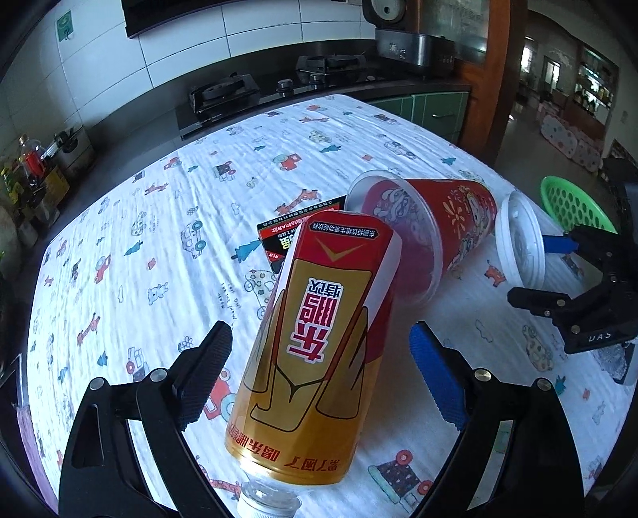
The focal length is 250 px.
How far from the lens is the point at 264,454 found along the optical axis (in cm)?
7.2

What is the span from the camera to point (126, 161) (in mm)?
446

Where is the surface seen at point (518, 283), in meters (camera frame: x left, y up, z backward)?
(-0.149, -0.020, -0.141)

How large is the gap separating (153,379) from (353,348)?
7.9 centimetres

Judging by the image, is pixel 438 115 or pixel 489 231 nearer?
pixel 489 231

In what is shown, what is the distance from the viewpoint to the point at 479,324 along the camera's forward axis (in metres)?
0.16

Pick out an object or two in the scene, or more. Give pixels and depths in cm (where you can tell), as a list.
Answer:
- white cap (265, 509)
- red paper cup (451, 215): 12.8 cm

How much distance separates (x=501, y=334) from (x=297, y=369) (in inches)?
6.37

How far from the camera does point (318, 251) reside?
12.4 centimetres

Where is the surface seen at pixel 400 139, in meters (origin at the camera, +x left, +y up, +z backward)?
(-0.119, 0.176, -0.326)

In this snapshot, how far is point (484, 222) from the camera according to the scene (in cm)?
15.2

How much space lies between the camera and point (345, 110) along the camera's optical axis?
1.333ft

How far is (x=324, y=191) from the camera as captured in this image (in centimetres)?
25.6

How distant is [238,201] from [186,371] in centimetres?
22.0

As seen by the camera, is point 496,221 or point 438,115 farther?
point 438,115

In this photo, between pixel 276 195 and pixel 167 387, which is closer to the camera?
pixel 167 387

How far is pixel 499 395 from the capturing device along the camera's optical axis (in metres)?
0.06

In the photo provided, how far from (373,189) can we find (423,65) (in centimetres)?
88.4
